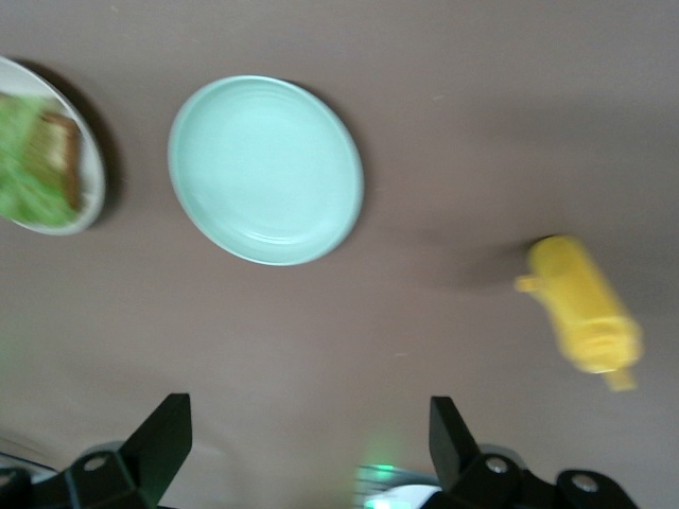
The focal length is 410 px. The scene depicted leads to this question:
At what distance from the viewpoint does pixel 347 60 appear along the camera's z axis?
370 millimetres

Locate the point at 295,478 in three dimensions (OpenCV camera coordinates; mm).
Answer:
(-82, 392, 717)

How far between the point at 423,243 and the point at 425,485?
42.1 centimetres

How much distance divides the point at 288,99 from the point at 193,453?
0.654 meters

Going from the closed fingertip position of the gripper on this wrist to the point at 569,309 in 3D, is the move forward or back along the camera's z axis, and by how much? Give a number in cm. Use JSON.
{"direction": "forward", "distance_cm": 16.4}

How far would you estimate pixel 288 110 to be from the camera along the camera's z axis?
1.292 ft

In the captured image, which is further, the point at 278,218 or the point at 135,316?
the point at 135,316

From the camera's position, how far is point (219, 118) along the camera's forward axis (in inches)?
16.14

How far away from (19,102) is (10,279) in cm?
30.8

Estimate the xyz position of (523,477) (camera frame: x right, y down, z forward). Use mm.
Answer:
(45, 55, 101)

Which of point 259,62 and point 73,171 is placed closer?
point 259,62

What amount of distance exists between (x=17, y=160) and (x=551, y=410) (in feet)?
2.302

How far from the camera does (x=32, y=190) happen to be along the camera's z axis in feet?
1.536

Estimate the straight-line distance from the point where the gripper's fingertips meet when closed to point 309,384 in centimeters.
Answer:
44.7

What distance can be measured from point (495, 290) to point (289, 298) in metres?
0.247

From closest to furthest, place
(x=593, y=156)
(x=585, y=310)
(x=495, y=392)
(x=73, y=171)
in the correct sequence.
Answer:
(x=585, y=310) < (x=593, y=156) < (x=73, y=171) < (x=495, y=392)

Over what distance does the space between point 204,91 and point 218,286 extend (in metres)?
0.248

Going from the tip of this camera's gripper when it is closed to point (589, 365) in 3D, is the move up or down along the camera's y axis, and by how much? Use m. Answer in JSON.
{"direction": "down", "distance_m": 0.021}

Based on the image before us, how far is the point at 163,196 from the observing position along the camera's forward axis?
0.479 metres

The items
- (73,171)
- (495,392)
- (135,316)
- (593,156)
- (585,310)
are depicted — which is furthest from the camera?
(135,316)

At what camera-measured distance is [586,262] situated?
0.376 m

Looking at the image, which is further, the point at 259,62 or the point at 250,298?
the point at 250,298

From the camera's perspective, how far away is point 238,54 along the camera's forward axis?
38.5 centimetres

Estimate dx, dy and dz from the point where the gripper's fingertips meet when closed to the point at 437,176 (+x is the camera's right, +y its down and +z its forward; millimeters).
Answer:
(105, -139, 243)

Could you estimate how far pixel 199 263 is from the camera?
0.518 m

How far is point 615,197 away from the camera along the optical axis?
0.384m

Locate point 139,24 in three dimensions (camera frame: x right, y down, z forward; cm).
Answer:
(-19.3, -22.1, 38.8)
